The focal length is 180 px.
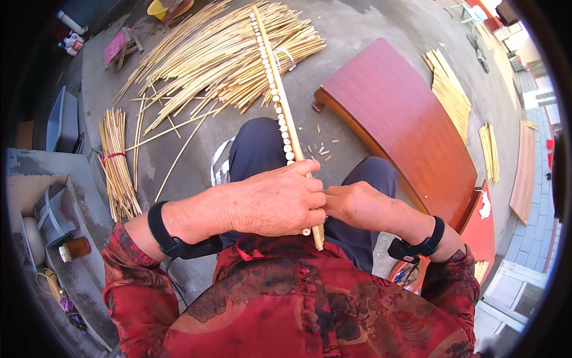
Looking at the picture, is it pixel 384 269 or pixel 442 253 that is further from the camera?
pixel 384 269

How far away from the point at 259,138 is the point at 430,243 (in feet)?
1.121

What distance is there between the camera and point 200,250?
0.217m

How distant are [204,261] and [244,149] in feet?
2.207

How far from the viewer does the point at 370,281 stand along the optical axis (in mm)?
210

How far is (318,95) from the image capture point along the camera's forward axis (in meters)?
0.598

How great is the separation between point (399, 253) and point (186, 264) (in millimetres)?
867

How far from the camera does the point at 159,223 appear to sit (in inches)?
6.61

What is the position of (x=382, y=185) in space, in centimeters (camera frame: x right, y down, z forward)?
(22.2, 1.9, 38.4)

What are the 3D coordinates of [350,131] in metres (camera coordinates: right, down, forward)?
(0.273, -0.197, 0.734)

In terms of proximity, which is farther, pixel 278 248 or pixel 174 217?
pixel 278 248

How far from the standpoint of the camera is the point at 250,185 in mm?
204

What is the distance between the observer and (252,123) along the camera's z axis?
12.99 inches

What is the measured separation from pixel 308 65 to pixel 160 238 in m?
0.847

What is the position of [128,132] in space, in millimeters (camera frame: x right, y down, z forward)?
(-846, -237, 684)

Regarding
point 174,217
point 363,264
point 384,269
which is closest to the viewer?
point 174,217

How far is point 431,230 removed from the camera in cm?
21.3

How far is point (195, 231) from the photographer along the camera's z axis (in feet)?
0.597

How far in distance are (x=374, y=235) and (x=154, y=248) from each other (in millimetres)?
421

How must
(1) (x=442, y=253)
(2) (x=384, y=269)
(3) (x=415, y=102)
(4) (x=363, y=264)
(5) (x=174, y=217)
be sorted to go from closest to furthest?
1. (5) (x=174, y=217)
2. (1) (x=442, y=253)
3. (4) (x=363, y=264)
4. (3) (x=415, y=102)
5. (2) (x=384, y=269)

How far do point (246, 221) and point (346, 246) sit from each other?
0.899 ft

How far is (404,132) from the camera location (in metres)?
0.560
